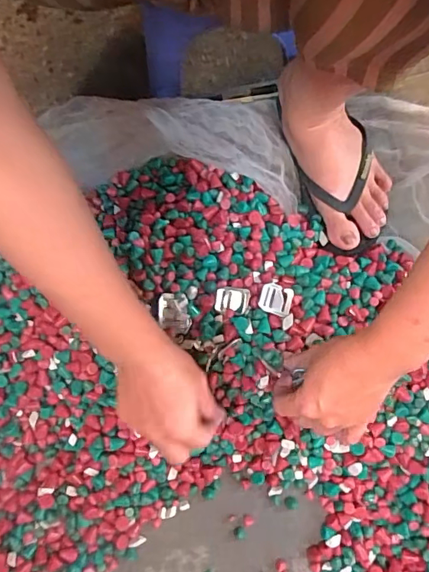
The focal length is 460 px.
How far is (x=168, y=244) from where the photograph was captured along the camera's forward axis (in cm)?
49.0

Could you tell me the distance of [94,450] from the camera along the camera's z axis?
47.0 centimetres

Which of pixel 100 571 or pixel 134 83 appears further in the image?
pixel 134 83

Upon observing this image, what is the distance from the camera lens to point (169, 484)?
1.568 feet

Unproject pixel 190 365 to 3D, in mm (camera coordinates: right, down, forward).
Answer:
(-21, 69, 399)

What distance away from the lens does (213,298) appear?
49.0 centimetres

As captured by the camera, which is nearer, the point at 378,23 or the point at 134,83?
the point at 378,23

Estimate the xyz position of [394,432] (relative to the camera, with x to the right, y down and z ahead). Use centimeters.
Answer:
(18.8, 15.3, 46.9)

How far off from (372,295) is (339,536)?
25.3 centimetres

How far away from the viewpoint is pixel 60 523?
478 millimetres

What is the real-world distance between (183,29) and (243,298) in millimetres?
344

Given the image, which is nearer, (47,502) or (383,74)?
(383,74)

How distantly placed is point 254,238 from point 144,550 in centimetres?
34.6

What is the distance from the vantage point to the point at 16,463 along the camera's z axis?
490 mm

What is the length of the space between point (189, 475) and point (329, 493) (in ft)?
0.488

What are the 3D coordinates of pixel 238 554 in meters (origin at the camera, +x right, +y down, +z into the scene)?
(0.025, 0.280, 0.471)

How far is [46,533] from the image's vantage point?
1.557ft

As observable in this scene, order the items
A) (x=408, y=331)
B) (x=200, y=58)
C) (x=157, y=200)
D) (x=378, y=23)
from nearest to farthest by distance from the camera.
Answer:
(x=378, y=23) → (x=408, y=331) → (x=157, y=200) → (x=200, y=58)

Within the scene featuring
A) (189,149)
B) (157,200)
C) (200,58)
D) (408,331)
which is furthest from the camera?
(200,58)

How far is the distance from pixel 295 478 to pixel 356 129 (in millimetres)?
386

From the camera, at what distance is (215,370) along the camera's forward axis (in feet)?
1.552

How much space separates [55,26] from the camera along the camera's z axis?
2.550ft

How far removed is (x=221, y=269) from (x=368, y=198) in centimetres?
18.3
